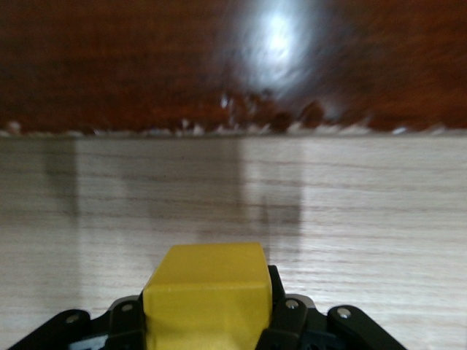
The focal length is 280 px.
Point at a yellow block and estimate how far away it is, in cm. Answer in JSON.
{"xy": [208, 293], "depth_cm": 10.7}
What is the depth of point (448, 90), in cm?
7.2
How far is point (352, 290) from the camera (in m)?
0.17
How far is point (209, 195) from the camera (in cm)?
16.0
